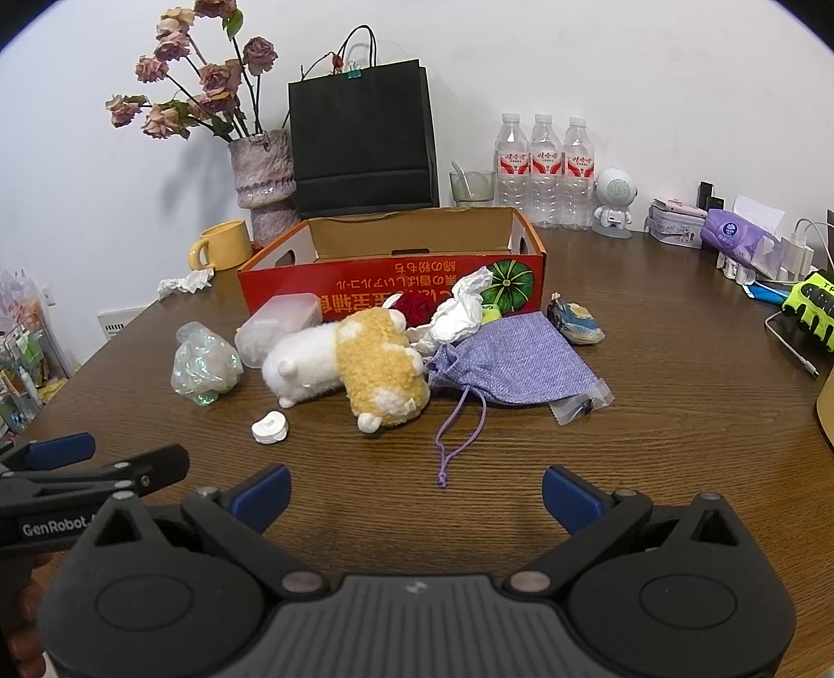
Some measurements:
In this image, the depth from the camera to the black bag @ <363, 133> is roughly 0.574 m.
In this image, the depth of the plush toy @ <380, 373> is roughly 0.256 m.
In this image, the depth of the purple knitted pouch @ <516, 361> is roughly 0.311 m.
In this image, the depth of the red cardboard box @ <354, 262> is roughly 0.373 m.
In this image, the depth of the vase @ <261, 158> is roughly 0.608 m.
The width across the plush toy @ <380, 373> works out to 0.056 m.
